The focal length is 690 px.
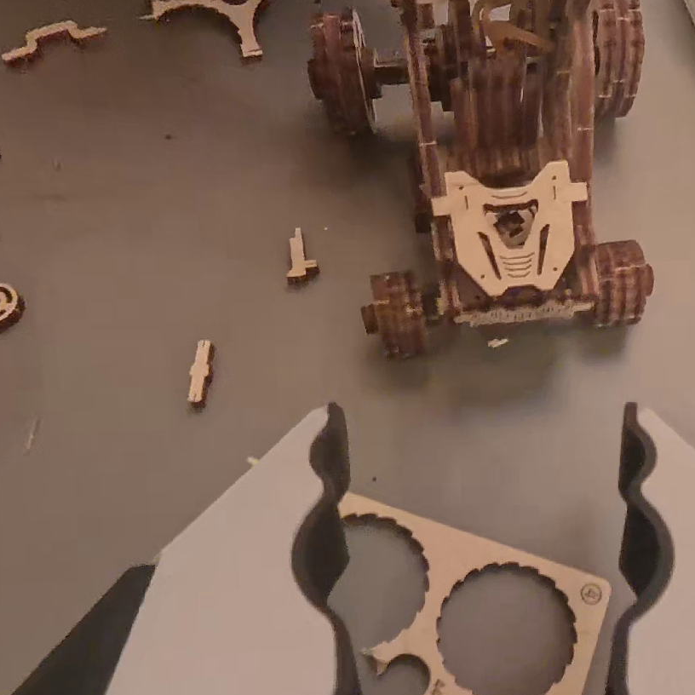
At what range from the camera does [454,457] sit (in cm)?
17.2

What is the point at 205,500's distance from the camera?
0.586 feet

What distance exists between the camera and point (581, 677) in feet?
0.44

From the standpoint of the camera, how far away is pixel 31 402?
7.95 inches

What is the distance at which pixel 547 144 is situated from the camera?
170 mm

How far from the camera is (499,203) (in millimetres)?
160

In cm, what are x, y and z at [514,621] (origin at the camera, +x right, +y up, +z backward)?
(4.0, -6.5, -14.8)

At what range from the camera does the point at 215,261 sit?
0.709 feet

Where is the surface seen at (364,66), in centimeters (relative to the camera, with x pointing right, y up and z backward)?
(0.9, 7.3, -21.0)

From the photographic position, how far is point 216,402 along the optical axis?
0.19 metres

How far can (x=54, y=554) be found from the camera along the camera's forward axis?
17.9 cm
